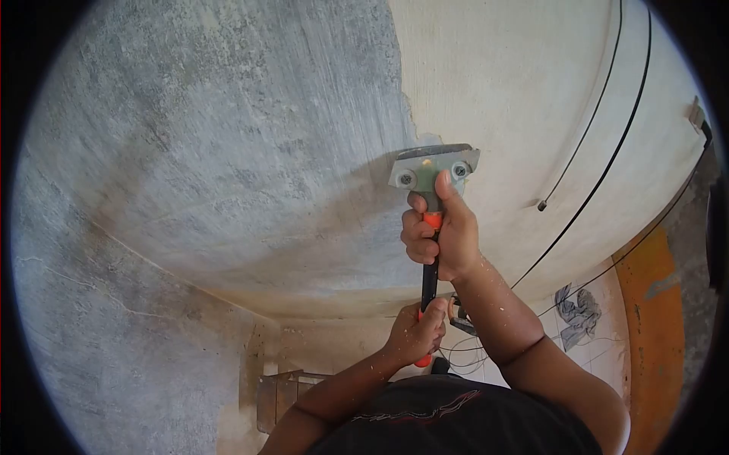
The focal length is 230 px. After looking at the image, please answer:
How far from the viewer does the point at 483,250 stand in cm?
48.8

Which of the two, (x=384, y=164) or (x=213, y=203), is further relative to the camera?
(x=213, y=203)

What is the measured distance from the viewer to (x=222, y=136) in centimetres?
20.0

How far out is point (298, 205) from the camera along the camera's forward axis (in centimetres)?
31.9

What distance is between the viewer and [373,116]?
0.656ft

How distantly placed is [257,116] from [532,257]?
27.08 inches

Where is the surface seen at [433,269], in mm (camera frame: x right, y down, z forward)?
(77, 41, 271)

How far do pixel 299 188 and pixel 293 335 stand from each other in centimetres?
132.2

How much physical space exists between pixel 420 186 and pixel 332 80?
0.14 meters

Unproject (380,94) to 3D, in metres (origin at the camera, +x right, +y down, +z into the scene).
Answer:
(0.010, -0.123, 0.179)

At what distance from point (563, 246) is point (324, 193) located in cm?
70.9

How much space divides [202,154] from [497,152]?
350mm

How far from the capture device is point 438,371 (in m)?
1.18

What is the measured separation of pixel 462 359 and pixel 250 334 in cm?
124.7

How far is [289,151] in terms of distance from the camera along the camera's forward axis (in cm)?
23.2

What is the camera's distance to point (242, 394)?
2.854ft

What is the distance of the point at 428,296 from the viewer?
0.29 metres

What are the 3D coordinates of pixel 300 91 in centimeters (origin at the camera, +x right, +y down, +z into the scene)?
(-6.0, -12.6, 17.1)

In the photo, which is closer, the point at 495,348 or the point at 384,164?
the point at 384,164

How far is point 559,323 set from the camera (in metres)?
1.20
